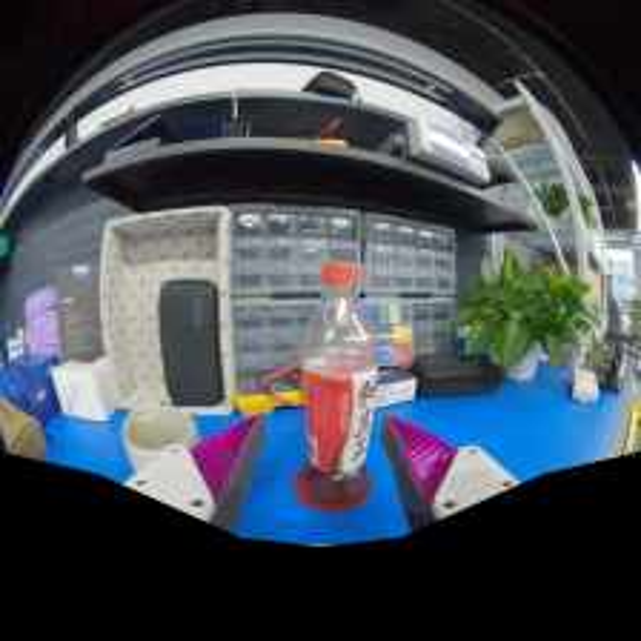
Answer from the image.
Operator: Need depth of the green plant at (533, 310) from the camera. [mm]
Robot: 337 millimetres.
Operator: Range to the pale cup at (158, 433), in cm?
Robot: 19.1 centimetres.
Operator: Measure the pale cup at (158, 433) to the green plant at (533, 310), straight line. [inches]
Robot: 23.4 inches.
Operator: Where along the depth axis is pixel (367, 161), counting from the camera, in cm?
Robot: 35.5 centimetres.
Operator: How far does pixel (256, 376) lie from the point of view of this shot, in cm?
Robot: 49.6 centimetres.
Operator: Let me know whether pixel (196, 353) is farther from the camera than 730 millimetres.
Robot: No.
